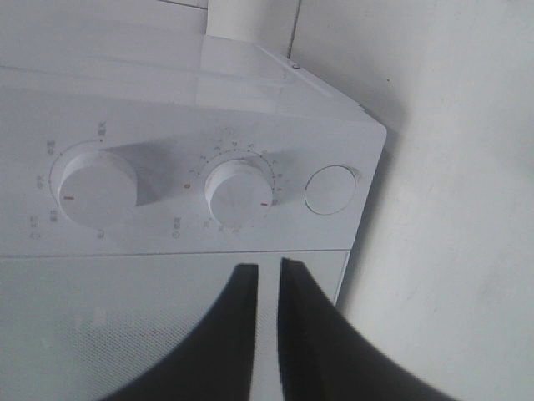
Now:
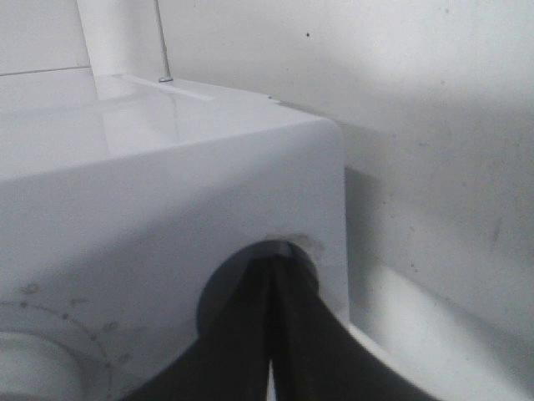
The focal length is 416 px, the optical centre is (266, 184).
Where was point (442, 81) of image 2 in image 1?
[431, 125]
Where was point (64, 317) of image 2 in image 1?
[269, 166]
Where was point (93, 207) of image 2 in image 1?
[292, 132]
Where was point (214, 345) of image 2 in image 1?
on the gripper
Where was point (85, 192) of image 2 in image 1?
[291, 126]
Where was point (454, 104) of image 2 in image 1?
[432, 136]
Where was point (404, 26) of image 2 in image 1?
[426, 98]
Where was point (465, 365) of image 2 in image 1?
[403, 241]
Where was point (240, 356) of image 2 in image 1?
on the gripper
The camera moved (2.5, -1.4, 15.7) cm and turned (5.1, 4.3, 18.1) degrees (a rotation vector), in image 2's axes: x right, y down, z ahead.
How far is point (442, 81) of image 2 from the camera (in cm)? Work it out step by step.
Same point in image 1: (431, 125)
Lens distortion: small
Without the rotation = (431, 125) rotated by (-5.1, -4.3, -18.1) degrees = (375, 121)
Disparity in x = 375 - 442 = -67 px
Pixels from centre = 375 - 266 = 109 px
Depth = (focal length * move right - pixels from centre * move ahead) / disparity = (416 * 2.5 - 109 * 15.7) / (-67) = (1040 - 1711.3) / (-67) = -671.3 / (-67) = 10.0 cm
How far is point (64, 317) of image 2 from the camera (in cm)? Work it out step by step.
Same point in image 1: (269, 166)
Lens distortion: small
Without the rotation = (269, 166) rotated by (-5.1, -4.3, -18.1) degrees = (238, 207)
Disparity in x = 238 - 64 = 174 px
Pixels from centre = 238 - 266 = -28 px
Depth = (focal length * move right - pixels from centre * move ahead) / disparity = (416 * 2.5 - (-28) * 15.7) / 174 = (1040 - (-439.6)) / 174 = 1479.6 / 174 = 8.5 cm
